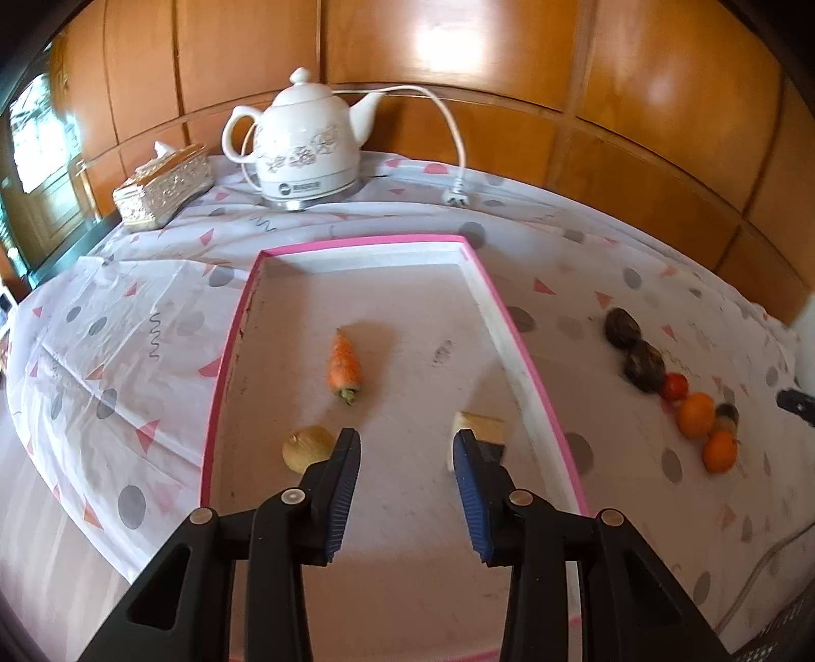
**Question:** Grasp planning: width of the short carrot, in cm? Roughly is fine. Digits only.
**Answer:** 2

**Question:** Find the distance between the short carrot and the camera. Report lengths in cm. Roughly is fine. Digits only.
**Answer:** 19

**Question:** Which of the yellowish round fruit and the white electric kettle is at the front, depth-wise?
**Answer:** yellowish round fruit

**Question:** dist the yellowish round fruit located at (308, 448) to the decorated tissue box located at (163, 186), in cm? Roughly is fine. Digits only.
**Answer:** 52

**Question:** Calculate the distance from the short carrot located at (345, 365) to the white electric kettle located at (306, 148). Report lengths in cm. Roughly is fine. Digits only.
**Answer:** 30

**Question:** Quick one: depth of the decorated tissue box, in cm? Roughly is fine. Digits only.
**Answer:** 34

